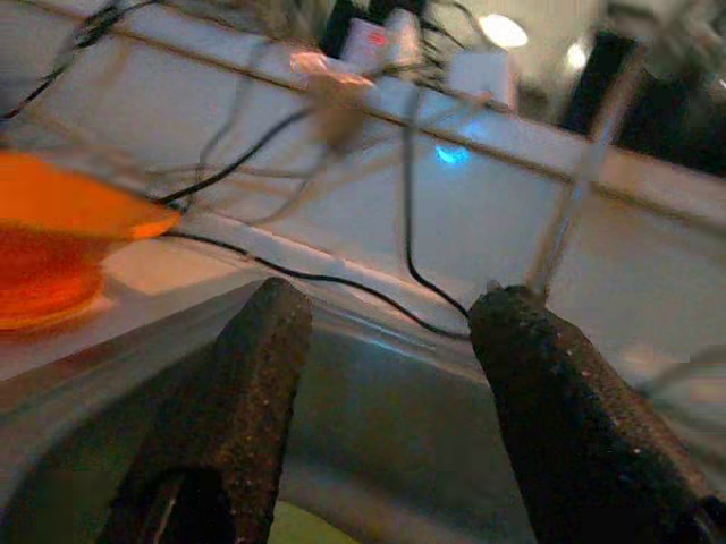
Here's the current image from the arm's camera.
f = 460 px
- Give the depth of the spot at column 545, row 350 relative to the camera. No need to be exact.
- Approximately 7 centimeters.
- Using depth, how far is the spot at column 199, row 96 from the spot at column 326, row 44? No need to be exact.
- Approximately 16 centimeters.
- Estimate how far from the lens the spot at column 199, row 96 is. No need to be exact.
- Approximately 50 centimeters.
